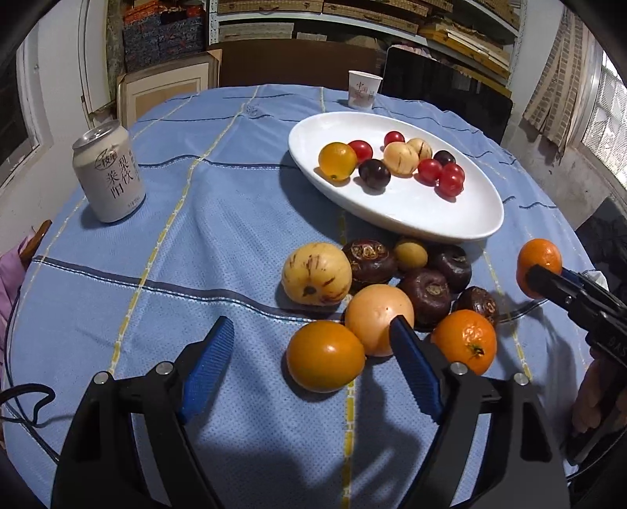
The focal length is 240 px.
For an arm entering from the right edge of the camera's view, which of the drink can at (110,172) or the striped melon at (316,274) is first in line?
The striped melon.
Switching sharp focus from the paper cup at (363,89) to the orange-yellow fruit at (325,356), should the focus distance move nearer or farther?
Nearer.
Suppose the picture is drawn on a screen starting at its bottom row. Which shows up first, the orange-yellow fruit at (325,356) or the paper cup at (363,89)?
The orange-yellow fruit.
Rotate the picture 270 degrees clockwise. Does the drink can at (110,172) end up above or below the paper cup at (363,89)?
Below.
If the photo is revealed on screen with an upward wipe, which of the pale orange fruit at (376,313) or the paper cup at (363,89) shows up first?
The pale orange fruit.
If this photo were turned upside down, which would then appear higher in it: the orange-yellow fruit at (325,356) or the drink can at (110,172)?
The orange-yellow fruit.
